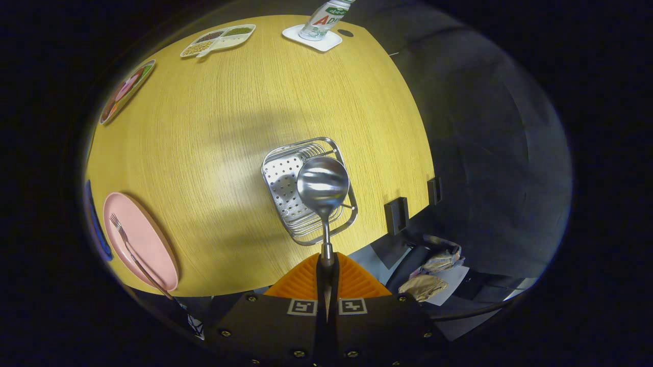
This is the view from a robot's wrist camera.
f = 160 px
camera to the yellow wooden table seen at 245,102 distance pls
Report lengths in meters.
0.204 m

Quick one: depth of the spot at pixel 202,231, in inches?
7.2 in

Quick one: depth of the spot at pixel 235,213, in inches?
8.2 in

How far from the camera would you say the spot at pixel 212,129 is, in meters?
0.185 m

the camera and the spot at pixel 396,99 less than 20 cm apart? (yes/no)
No

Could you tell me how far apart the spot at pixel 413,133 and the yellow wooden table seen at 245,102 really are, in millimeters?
411 mm

